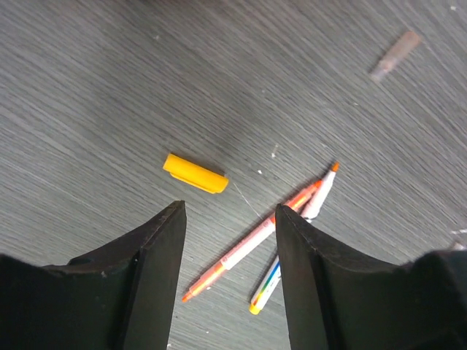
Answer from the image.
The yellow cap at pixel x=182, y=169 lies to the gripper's left.
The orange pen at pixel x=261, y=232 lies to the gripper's right.
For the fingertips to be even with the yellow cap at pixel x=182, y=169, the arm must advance 3.6 centimetres.
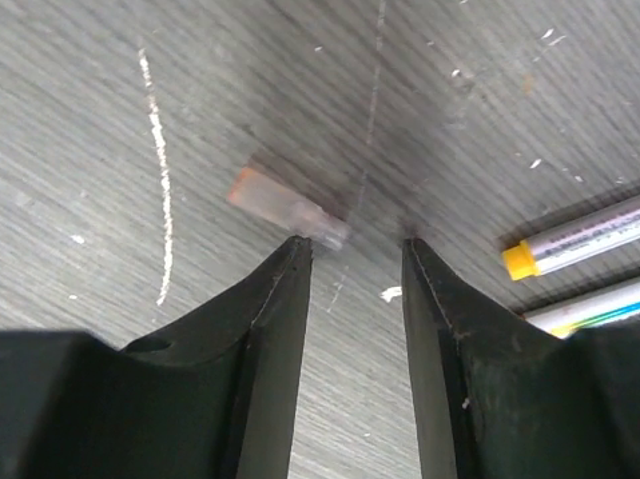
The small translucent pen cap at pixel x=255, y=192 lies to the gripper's left.
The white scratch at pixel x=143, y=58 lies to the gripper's left.
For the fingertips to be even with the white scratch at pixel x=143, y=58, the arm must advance 1.8 centimetres.
